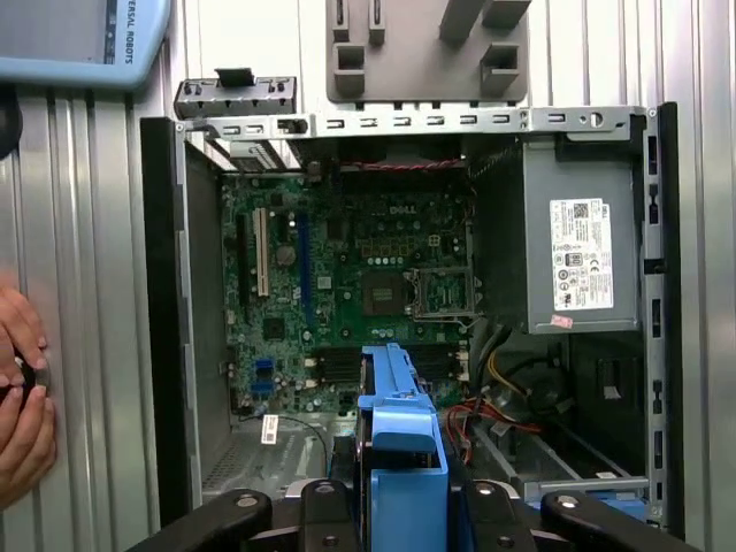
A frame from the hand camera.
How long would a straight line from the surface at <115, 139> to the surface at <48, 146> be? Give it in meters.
Roughly 0.068 m.

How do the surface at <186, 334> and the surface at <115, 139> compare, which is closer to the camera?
The surface at <186, 334> is closer.

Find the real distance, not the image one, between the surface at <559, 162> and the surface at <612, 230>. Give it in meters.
Approximately 0.061 m.

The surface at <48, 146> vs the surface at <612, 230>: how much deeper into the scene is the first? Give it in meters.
Around 0.146 m deeper.

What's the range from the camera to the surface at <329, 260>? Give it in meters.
Maybe 0.454 m.

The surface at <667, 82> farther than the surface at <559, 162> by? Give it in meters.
Roughly 0.162 m farther from the camera.

